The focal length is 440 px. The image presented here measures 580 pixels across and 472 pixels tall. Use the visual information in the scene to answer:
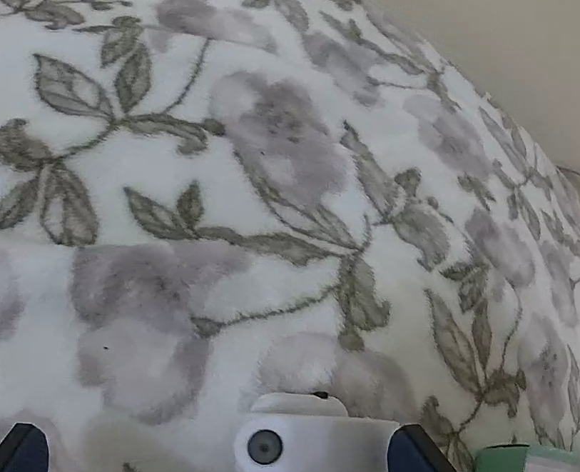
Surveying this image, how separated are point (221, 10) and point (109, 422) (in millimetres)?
218

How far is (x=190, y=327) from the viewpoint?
0.147m

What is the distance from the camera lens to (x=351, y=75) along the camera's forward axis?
0.251 m

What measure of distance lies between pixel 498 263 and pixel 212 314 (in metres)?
0.183

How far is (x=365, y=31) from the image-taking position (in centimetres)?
28.3

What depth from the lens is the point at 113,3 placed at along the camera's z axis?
19.7 centimetres

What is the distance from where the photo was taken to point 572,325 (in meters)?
0.276

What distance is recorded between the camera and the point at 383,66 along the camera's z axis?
272mm

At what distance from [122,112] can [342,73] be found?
134 mm

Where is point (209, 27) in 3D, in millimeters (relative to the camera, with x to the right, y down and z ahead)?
(-38, -114, 215)

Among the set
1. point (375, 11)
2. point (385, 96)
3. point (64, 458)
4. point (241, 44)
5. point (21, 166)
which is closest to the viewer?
point (64, 458)

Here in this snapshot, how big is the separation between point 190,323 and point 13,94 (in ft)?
0.400

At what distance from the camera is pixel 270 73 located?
0.715ft

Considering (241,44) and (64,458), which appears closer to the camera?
(64,458)

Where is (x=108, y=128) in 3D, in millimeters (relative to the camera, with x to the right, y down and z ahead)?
(-70, -45, 162)

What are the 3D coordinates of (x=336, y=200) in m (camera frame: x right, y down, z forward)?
(0.021, -0.017, 0.201)

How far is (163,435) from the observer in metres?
0.128

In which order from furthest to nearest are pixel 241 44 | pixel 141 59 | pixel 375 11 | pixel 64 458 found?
pixel 375 11, pixel 241 44, pixel 141 59, pixel 64 458

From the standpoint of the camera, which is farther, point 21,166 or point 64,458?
point 21,166

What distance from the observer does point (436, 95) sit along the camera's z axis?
0.291 meters

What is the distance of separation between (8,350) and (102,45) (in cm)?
14.2

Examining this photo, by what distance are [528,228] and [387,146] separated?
13.3 cm

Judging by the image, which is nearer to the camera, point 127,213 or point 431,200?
point 127,213
